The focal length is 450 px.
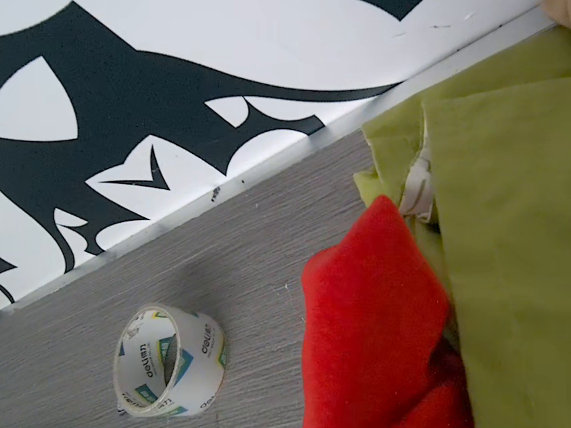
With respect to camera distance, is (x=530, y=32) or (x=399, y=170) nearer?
(x=399, y=170)

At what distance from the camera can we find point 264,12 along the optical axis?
330 mm

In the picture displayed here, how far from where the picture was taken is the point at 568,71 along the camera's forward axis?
0.786 feet

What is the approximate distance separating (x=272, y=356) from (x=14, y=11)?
0.28m

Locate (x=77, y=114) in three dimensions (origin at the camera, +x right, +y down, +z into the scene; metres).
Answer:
(-0.168, -0.074, 0.408)

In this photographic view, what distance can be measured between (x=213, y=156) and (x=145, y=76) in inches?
3.83

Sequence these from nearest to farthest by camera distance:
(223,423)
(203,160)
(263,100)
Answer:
(223,423) → (263,100) → (203,160)

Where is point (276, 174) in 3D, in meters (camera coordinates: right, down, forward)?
(-0.007, -0.032, 0.434)

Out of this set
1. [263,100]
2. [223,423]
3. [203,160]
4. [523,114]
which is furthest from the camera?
[203,160]

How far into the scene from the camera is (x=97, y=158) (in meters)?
0.46

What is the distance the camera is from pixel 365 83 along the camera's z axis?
37.8cm

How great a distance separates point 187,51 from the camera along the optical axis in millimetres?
358

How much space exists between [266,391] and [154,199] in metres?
0.25

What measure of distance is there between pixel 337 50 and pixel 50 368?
1.587 ft

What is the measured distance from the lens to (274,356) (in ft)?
1.14

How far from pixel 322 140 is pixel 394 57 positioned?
0.09 m

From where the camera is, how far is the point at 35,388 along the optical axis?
57.5 cm

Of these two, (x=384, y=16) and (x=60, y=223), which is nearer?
(x=384, y=16)

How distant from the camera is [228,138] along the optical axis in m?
0.43

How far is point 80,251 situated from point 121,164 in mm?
196

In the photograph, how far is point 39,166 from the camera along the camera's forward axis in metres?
0.47

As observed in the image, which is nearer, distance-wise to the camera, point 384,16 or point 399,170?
point 399,170

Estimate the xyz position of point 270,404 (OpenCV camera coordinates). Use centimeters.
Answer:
(-1.0, 13.8, 33.3)
